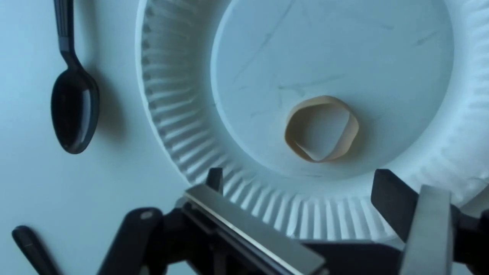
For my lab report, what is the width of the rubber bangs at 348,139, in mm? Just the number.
44
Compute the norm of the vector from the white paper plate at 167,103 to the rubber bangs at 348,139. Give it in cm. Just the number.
11.9
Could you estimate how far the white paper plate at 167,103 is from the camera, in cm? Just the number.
18.3
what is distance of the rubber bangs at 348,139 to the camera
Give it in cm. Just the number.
17.7
